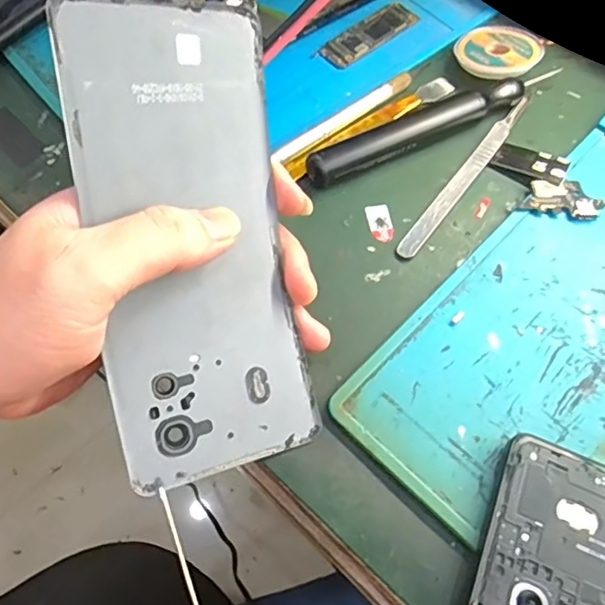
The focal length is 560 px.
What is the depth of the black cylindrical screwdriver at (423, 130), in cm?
28.1
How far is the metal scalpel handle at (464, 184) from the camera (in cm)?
27.5
